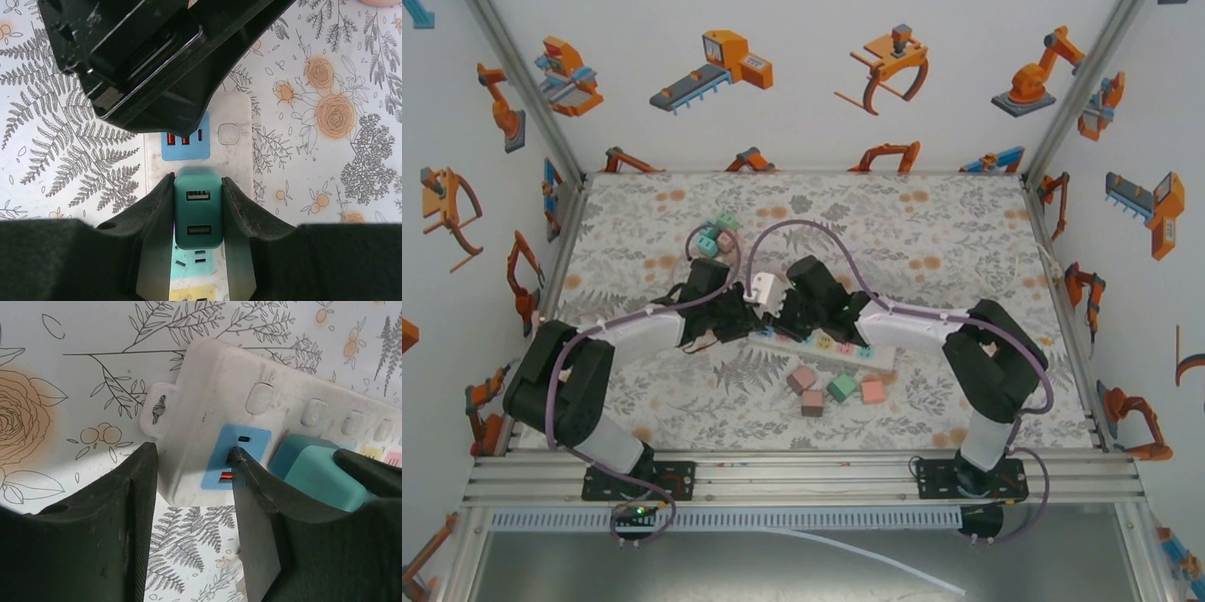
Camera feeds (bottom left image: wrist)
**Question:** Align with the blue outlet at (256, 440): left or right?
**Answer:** Right

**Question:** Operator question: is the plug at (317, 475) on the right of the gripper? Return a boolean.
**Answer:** True

